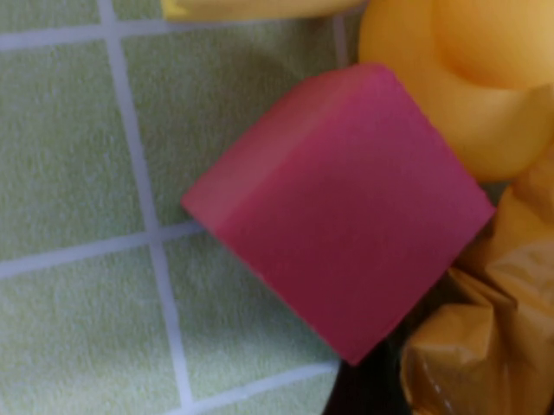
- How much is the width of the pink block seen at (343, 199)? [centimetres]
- About 5cm.
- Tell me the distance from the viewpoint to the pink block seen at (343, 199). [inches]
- About 3in.
